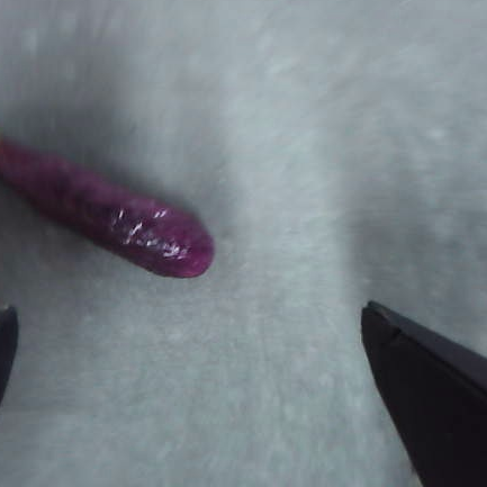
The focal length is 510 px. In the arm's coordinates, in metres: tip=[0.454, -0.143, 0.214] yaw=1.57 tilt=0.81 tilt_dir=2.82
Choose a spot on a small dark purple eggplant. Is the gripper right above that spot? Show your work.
Small dark purple eggplant: pixel (95, 206)
Going straight down, the gripper lands at: (89, 384)
Offset right in the picture ≈ -0.010 m
Offset up in the picture ≈ 0.097 m
Picture right, in the arm's axes = (cos(yaw), sin(yaw)) = (cos(1.57), sin(1.57)) = (0.001, 1.000)
Picture up, in the arm's axes = (-sin(yaw), cos(yaw)) = (-1.000, 0.001)
Move = offset right × picture right + offset up × picture up = -0.010 × (0.001, 1.000) + 0.097 × (-1.000, 0.001) = (-0.097, -0.010) m
Target = tip + move = (0.454, -0.143) + (-0.097, -0.010) = (0.357, -0.153) m
Length of the move = √((-0.097)² + (-0.010)²) = 0.098 m
Lined up (within 0.02 m)? 0.098 ≥ 0.02, so no
